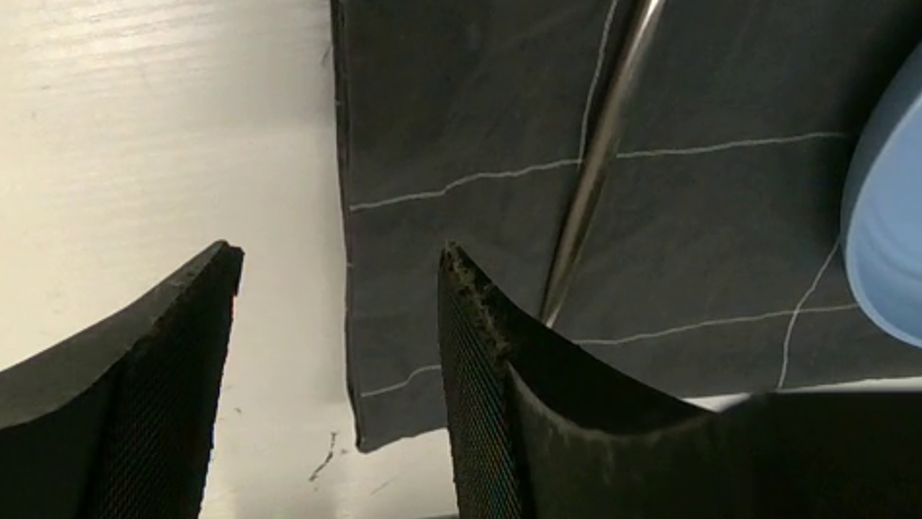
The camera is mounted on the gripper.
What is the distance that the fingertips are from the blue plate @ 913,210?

Estimated at 0.214 metres.

